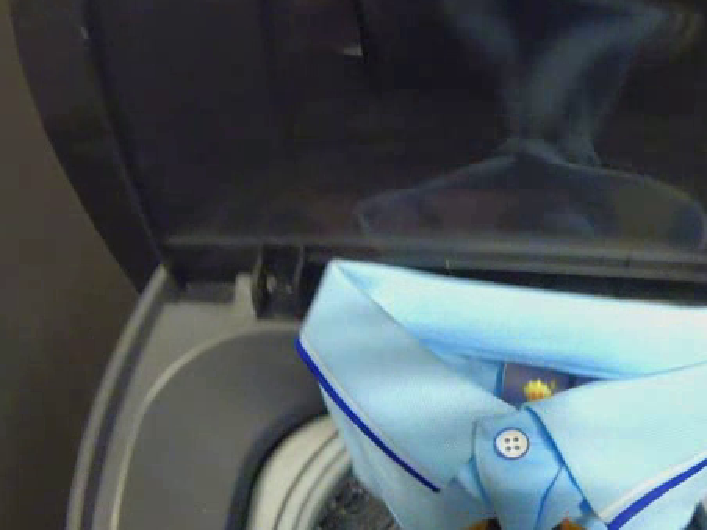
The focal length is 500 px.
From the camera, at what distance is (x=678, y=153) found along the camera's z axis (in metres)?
0.182

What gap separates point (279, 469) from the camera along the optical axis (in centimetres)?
24.8

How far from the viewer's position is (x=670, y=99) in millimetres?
170

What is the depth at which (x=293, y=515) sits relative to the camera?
230mm

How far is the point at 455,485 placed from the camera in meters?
0.136

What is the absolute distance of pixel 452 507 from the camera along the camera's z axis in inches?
5.36

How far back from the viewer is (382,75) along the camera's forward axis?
20.1 centimetres
